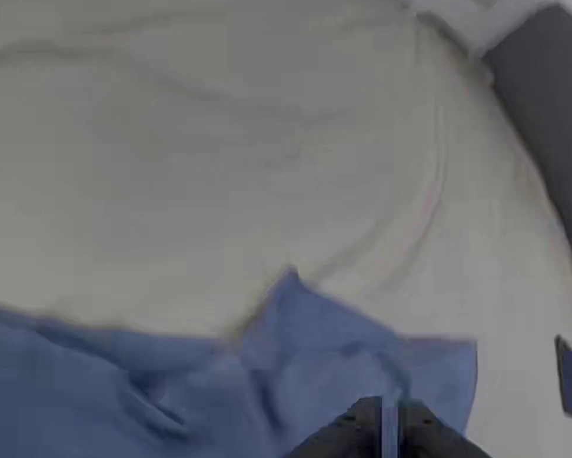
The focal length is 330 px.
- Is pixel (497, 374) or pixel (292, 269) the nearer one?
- pixel (292, 269)
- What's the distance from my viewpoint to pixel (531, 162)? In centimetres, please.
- 91.8 centimetres
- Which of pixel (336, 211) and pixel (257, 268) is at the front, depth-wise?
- pixel (257, 268)
